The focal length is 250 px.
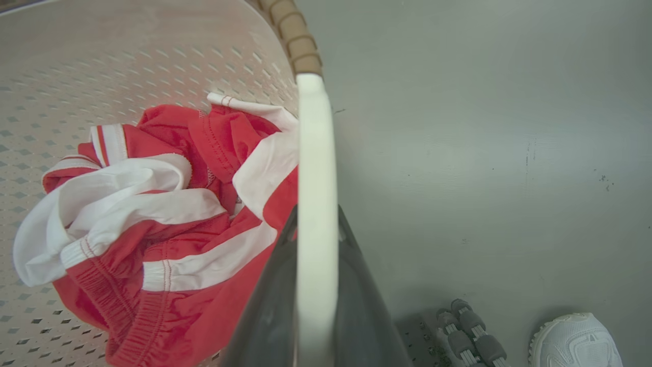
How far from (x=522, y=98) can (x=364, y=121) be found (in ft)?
0.595

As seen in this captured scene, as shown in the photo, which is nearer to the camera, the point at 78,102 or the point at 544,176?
the point at 78,102

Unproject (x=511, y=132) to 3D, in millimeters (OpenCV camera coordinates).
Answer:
(210, -83, 280)

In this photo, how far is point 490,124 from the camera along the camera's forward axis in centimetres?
28.5

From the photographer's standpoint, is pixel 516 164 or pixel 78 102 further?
pixel 516 164

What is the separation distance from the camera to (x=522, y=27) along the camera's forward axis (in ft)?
0.906

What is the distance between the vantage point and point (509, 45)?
281mm

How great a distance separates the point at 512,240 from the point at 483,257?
3.6 cm

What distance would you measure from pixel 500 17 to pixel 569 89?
0.114 meters

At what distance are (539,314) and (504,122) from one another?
232mm

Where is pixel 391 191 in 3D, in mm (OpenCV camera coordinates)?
(79, -16, 308)

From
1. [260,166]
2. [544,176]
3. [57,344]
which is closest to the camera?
[260,166]

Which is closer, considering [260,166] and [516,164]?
[260,166]

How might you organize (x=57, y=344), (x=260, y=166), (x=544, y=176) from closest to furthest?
1. (x=260, y=166)
2. (x=57, y=344)
3. (x=544, y=176)

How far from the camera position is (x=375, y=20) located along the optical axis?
11.59 inches

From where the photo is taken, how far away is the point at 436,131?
0.967ft

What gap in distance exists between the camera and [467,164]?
11.36 inches

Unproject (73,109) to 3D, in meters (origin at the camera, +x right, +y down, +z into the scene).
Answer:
(-0.204, -0.077, 0.189)

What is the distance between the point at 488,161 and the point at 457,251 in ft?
0.362

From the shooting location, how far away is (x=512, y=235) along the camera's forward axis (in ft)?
0.927

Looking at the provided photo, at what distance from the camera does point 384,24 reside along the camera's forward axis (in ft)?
0.966

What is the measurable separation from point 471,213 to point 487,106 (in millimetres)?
127

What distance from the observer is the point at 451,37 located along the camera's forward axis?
291 mm
